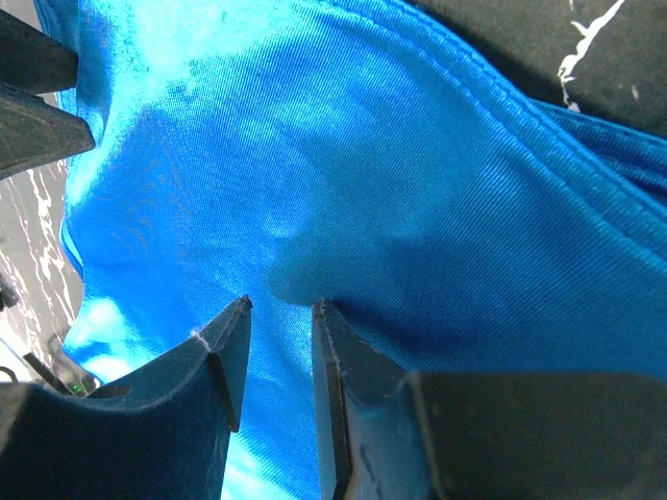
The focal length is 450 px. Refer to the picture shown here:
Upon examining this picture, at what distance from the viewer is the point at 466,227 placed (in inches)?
4.14

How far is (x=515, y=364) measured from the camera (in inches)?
4.45

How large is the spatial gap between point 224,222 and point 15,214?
0.254m

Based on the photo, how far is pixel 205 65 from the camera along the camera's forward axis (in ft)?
0.413

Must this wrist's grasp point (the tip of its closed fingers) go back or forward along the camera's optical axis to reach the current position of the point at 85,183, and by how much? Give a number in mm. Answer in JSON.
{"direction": "forward", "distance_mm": 34}

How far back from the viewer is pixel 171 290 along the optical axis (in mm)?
198

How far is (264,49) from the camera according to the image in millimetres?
114

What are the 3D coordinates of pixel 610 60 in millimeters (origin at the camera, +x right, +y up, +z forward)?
(48, 33, 82)

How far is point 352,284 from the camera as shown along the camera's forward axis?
0.137 meters

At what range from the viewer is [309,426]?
0.615ft

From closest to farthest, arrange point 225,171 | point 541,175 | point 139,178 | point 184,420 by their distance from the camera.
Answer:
point 184,420 → point 541,175 → point 225,171 → point 139,178

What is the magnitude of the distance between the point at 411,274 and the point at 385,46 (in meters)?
0.056

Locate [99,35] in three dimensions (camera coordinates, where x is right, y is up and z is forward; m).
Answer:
(-0.081, 0.074, 0.151)

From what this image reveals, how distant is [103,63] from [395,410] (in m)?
0.164

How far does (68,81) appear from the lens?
0.173 metres

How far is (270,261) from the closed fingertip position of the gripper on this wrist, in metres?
0.017

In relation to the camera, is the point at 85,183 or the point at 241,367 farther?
the point at 85,183

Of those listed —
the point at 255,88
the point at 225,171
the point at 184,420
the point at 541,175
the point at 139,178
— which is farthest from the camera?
the point at 139,178

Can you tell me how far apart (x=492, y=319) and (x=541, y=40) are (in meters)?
0.061

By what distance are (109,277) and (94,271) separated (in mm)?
11

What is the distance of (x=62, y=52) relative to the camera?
0.165 metres

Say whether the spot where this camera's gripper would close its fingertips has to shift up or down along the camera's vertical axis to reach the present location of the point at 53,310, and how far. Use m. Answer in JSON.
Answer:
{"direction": "down", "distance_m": 0.032}

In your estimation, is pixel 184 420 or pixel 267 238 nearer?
pixel 184 420

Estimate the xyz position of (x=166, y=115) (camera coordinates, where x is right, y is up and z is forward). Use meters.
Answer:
(-0.054, 0.044, 0.142)

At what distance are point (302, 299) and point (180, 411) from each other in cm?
9.0

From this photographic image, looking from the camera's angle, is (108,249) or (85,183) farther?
(108,249)

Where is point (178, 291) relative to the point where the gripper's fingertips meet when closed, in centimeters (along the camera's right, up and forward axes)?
(-5.0, 0.1, 4.7)
